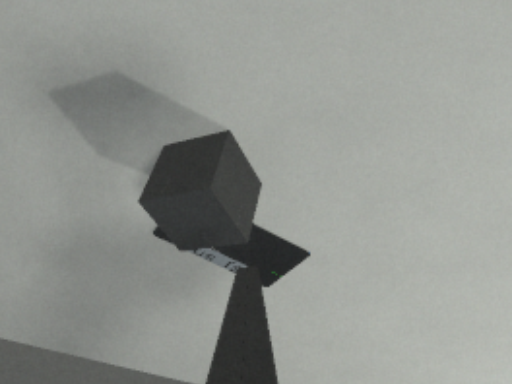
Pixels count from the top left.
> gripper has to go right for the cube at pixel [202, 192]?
No.
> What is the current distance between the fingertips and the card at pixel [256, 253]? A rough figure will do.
14 centimeters.
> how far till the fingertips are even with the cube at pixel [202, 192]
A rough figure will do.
5 centimeters.
